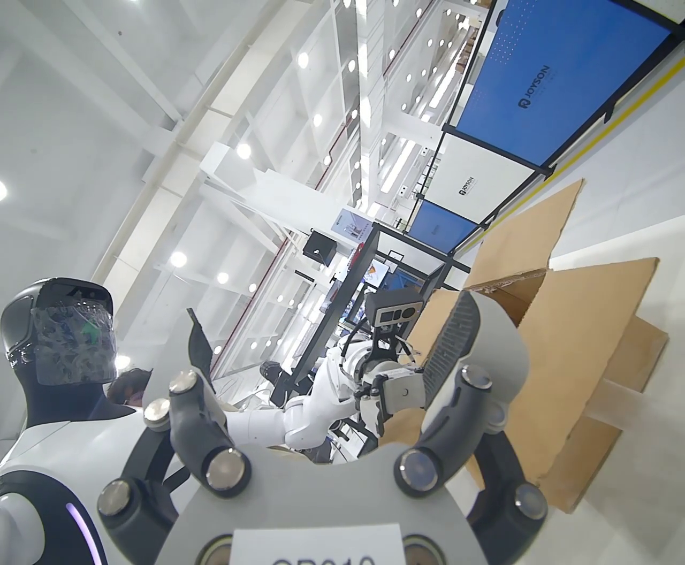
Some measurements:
<question>Which one is closer to the lens, the point at 597,456 or the point at 175,361, in this image?</question>
<answer>the point at 175,361</answer>
<question>What's the camera's distance to the point at 212,410 in cm?</question>
<answer>7.9 centimetres</answer>
<question>I need to know: is the point at 134,395 over 82 centimetres from the camera? Yes or no?</question>
<answer>yes</answer>
